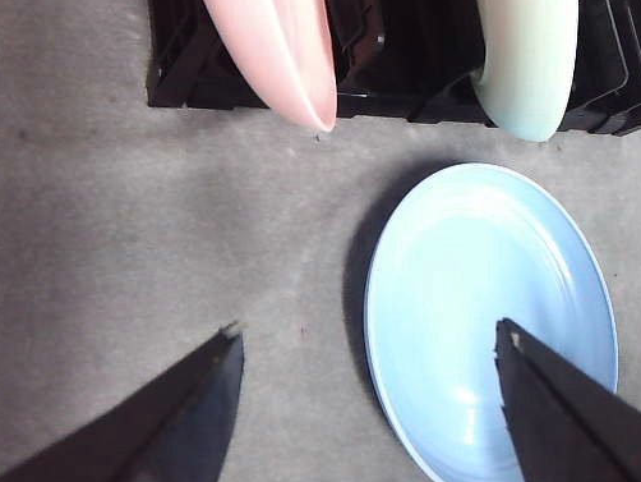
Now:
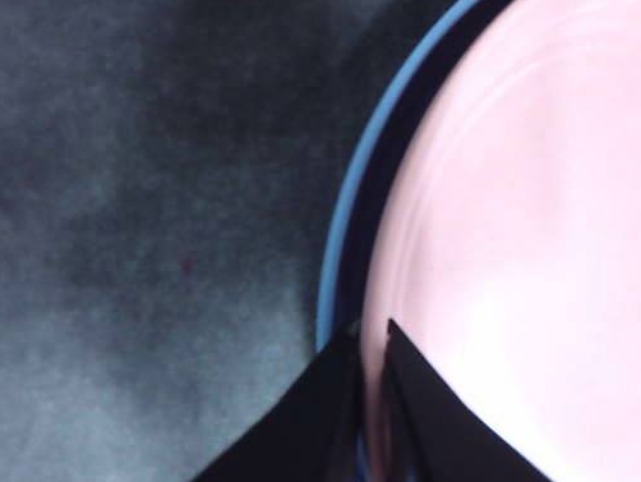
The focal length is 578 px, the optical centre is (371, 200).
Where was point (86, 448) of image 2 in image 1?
[271, 418]
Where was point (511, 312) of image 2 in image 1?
[447, 344]
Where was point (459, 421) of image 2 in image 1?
on the gripper
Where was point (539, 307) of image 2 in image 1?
[460, 341]
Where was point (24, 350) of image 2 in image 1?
[246, 371]
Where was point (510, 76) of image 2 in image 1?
[425, 232]
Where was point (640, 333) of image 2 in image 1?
hidden
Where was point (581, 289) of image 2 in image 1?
[480, 331]
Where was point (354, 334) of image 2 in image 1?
on the gripper
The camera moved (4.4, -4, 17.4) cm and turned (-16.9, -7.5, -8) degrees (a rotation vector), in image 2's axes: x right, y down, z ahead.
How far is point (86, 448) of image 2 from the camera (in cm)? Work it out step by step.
In image 1: (271, 418)
Lens distortion: small
With the camera's turn undone = (271, 418) rotated by (16.9, 7.5, 8) degrees = (336, 227)
Parallax in x = 336 - 86 = 250 px
Pixels from centre = 336 - 371 = -35 px
Depth = (focal length · move right - pixels from centre · move ahead) / parallax = (578 · 4.4 - (-35) · 17.4) / 250 = (2543.2 - (-609)) / 250 = 3152.2 / 250 = 12.6 cm
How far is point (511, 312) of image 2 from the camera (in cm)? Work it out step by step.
In image 1: (447, 344)
Lens distortion: small
With the camera's turn undone = (447, 344) rotated by (16.9, 7.5, 8) degrees = (513, 187)
Parallax in y = 187 - 312 = -125 px
Pixels from centre = 187 - 200 = -13 px
Depth = (focal length · move down - pixels from centre · move ahead) / parallax = (578 · (-4) - (-13) · 17.4) / (-125) = (-2312 - (-226.2)) / (-125) = -2085.8 / (-125) = 16.7 cm
